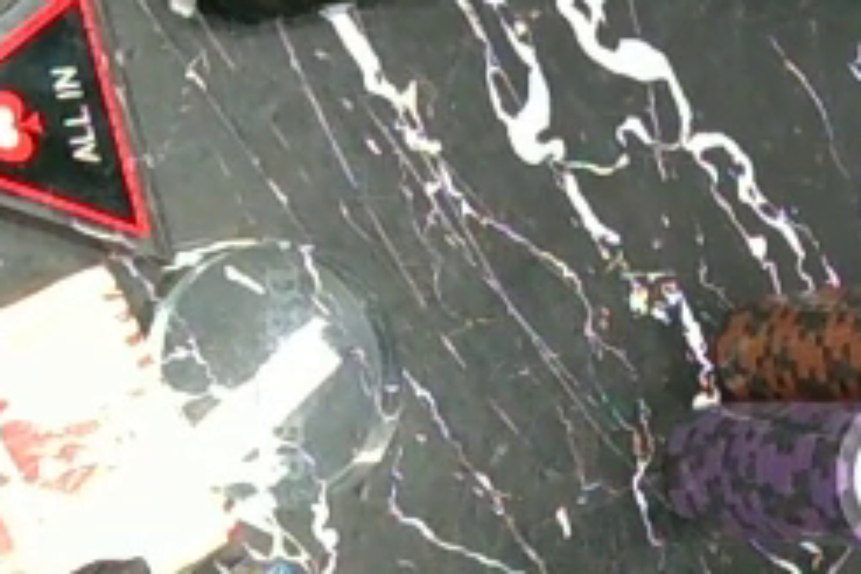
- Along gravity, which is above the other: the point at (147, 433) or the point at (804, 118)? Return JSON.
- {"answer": "point at (147, 433)"}
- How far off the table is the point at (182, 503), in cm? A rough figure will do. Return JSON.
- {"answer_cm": 2}
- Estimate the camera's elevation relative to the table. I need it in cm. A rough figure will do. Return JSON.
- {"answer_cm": 30}
